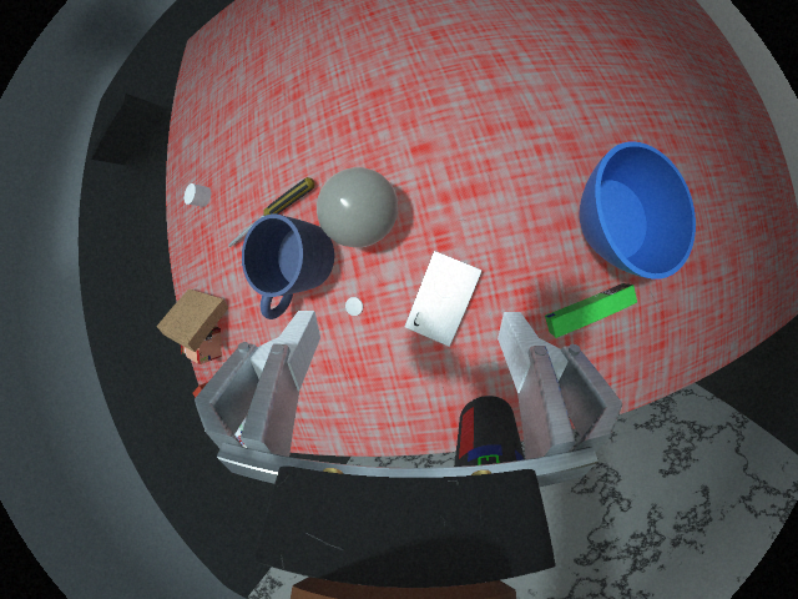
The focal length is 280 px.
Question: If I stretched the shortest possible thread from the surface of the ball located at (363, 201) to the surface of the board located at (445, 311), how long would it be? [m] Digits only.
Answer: 0.040

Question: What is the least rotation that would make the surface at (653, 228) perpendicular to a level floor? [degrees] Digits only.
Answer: 17

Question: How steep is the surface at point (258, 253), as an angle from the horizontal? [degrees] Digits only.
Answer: 89

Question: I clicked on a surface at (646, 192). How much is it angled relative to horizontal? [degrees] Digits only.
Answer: 74

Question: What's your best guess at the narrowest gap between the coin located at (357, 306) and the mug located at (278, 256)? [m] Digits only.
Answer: 0.030

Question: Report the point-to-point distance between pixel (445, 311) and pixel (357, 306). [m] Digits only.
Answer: 0.084

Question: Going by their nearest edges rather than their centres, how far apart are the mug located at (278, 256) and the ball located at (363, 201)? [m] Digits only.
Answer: 0.013

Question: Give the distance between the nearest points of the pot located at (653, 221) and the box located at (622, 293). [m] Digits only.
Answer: 0.014

